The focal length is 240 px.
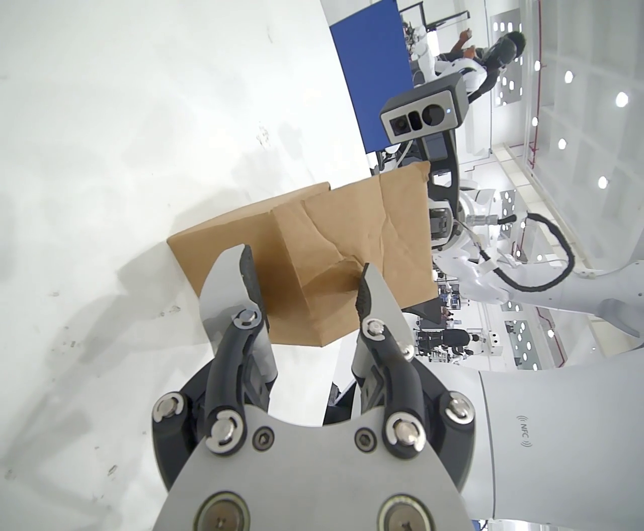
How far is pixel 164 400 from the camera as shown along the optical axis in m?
0.071

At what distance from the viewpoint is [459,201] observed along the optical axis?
251 mm

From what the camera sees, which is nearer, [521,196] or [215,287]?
[215,287]

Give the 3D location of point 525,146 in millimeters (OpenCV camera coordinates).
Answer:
(5400, -3214, 5771)

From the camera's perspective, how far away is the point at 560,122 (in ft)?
15.652

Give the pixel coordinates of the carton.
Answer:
(323, 225)

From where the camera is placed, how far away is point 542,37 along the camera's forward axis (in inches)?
172.19

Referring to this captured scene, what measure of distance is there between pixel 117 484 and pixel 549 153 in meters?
8.263

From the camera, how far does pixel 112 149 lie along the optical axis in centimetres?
11.9

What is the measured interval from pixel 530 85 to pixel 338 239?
8170 millimetres

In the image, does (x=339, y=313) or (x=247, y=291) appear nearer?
(x=247, y=291)

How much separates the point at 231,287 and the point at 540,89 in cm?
827.4

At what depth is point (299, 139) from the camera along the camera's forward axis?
306 millimetres

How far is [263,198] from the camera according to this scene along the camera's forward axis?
230 mm

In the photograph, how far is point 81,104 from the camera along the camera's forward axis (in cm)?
10.7

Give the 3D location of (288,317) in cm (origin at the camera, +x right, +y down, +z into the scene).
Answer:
(-1.4, 2.6, 13.8)

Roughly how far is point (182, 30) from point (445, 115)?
0.208m

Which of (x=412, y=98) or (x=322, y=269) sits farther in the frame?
(x=412, y=98)
